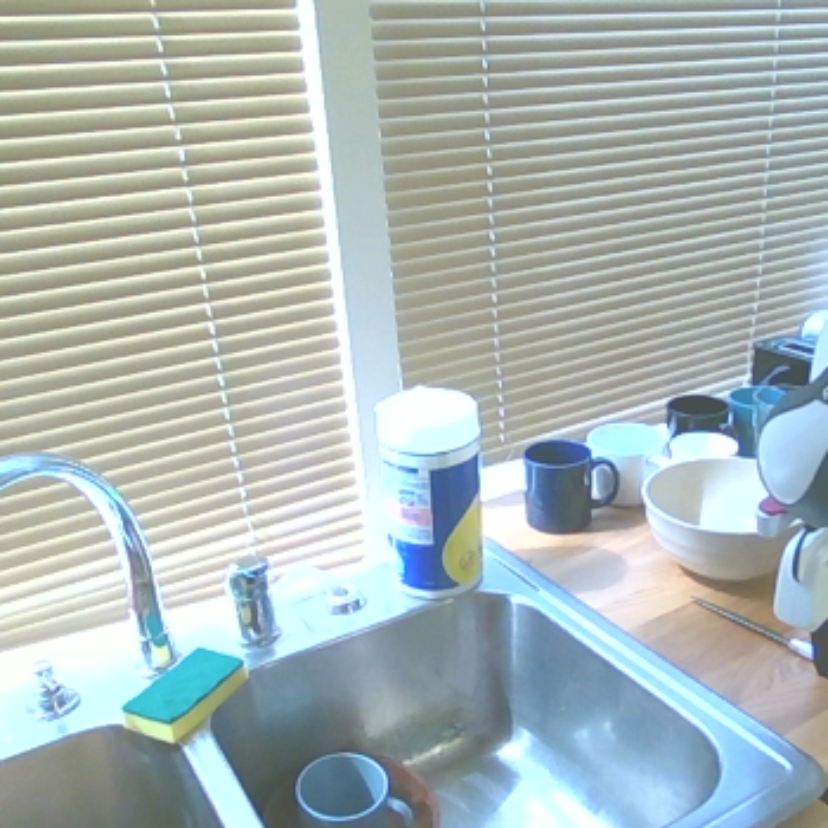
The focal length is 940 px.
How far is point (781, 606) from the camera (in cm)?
78.0
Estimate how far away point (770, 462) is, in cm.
67.3
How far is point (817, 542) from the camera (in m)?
0.76
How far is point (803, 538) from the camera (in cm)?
75.7
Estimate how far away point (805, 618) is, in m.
0.77
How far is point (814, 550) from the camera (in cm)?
75.6
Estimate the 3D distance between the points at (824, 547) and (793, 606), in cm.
5.6
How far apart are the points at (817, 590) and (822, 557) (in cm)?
2.9
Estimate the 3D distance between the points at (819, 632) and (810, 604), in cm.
9.1
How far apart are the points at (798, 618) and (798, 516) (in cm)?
13.9
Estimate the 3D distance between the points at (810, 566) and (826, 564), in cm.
1.6
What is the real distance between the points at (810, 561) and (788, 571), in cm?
2.0
